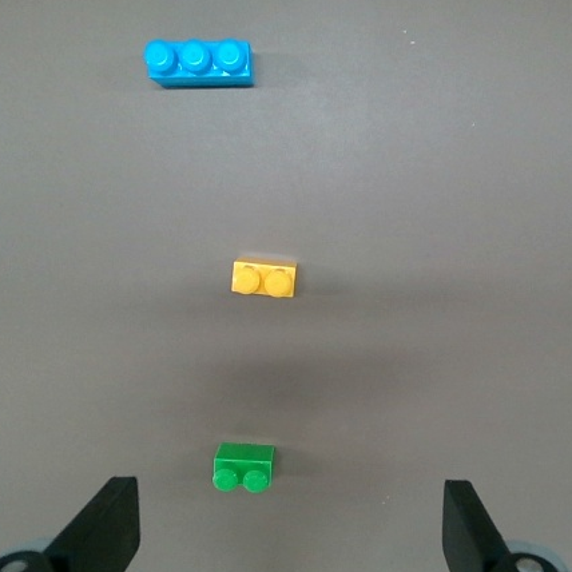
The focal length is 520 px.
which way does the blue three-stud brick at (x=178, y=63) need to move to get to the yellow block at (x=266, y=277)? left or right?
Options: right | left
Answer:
right
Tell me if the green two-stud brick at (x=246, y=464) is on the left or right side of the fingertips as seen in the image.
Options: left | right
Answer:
left
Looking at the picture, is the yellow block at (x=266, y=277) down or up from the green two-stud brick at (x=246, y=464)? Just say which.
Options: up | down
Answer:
up
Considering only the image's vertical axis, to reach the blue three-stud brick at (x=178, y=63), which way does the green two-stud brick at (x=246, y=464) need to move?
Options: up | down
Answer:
up
